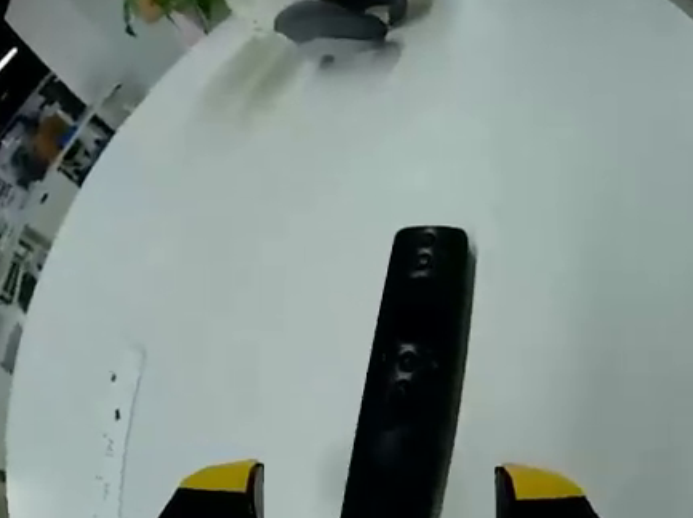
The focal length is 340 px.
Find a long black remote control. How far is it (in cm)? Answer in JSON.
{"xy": [408, 387], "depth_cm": 13.6}
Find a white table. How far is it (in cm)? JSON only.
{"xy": [624, 255], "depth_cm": 13.8}
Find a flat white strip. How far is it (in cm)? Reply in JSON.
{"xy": [111, 424], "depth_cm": 20.0}
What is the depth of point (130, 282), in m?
0.253
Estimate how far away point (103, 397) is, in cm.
21.4
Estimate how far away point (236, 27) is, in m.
0.540
